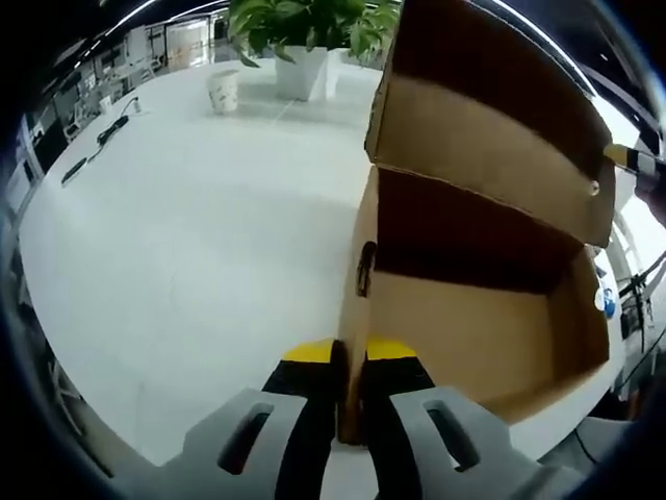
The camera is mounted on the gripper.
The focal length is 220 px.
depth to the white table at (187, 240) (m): 0.182
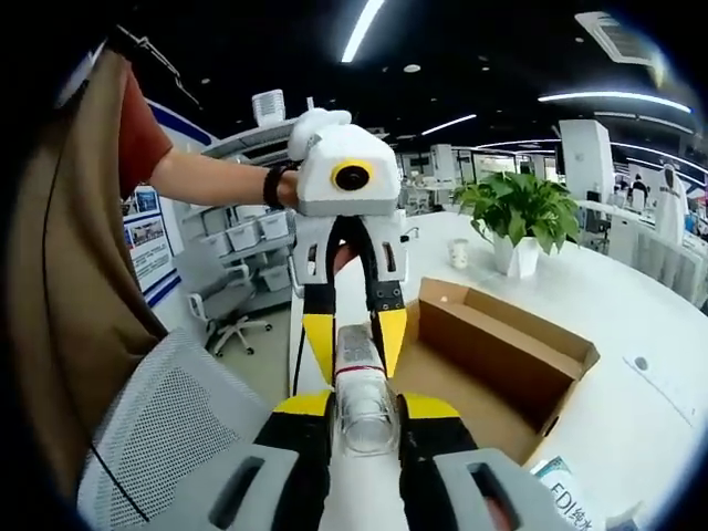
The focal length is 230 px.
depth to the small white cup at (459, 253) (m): 0.683
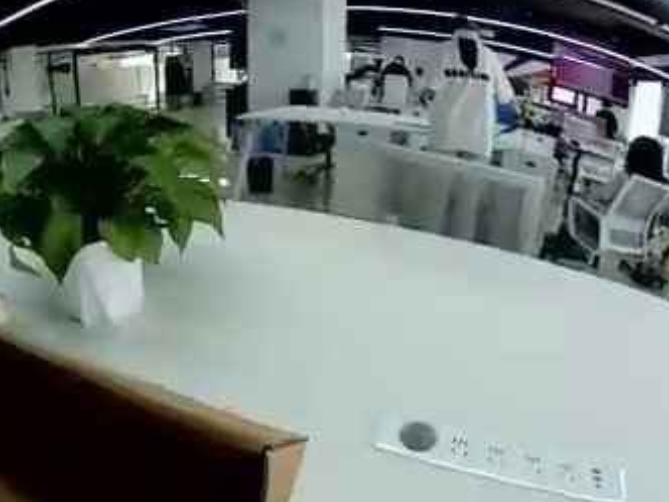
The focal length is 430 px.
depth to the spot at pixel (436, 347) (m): 0.543
